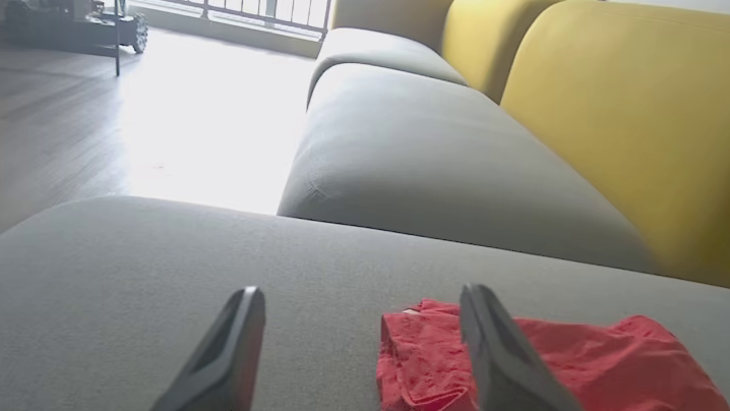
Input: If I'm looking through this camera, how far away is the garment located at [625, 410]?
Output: The camera is 270 millimeters from the garment located at [625, 410].
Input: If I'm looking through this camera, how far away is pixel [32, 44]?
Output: The camera is 2339 millimeters from pixel [32, 44].
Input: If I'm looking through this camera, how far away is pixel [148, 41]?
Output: The camera is 2839 millimeters from pixel [148, 41].
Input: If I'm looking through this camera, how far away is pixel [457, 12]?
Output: The camera is 2349 millimeters from pixel [457, 12].
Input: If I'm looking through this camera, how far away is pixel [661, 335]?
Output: The camera is 328 millimeters from pixel [661, 335].
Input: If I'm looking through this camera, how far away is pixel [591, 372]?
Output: The camera is 285 millimeters from pixel [591, 372].
